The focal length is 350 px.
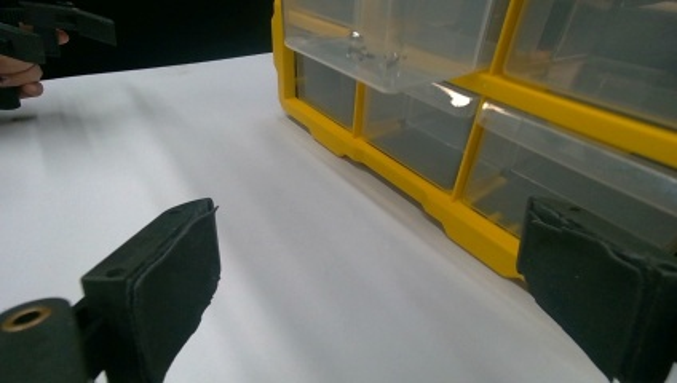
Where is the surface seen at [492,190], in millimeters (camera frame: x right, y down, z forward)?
(104, 0, 233)

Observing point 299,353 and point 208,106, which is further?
point 208,106

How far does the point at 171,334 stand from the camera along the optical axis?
0.229ft

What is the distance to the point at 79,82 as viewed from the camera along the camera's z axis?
499 millimetres

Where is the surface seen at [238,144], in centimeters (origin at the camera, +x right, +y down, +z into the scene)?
(-10.6, -5.0, 37.0)

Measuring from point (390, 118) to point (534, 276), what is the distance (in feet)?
0.736

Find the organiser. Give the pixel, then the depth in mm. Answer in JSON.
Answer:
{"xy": [470, 216], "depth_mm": 246}

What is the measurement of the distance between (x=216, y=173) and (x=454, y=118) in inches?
8.39

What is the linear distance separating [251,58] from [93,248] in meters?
0.485

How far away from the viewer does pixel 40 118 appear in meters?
0.400

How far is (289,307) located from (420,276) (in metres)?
0.088

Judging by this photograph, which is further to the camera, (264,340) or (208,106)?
(208,106)

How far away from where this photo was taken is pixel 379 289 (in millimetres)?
221

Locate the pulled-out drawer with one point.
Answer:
(391, 40)

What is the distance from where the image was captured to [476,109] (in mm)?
218

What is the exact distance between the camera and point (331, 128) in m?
0.356

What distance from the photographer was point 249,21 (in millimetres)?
683

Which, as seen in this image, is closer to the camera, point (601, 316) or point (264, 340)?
point (601, 316)

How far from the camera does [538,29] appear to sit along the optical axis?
183 millimetres
